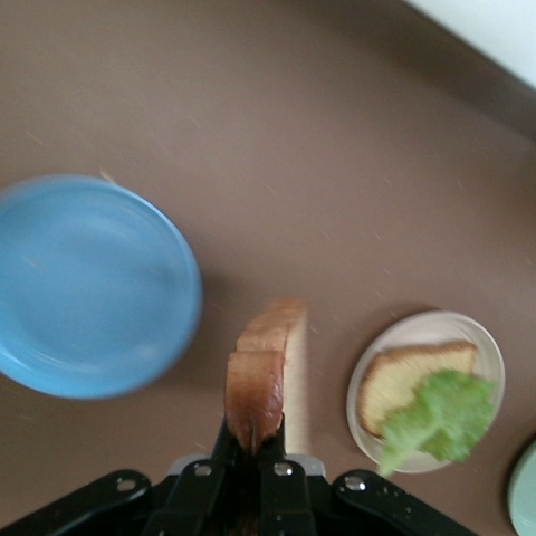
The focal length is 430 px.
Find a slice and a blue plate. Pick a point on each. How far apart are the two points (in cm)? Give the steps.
Slice: pixel (392, 376), depth ≈ 48.6 cm
Blue plate: pixel (77, 295), depth ≈ 39.8 cm
Gap across the image ≈ 32.8 cm
Depth gap = 48.6 − 39.8 = 8.8 cm
Total distance = √(gap across the image² + depth gap²) = √(32.8² + 8.8²) = 34.0 cm
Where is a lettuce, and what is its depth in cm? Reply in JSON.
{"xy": [447, 419], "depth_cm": 49.1}
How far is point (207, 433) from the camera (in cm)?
46.9
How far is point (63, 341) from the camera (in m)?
0.403
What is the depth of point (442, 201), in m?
0.479
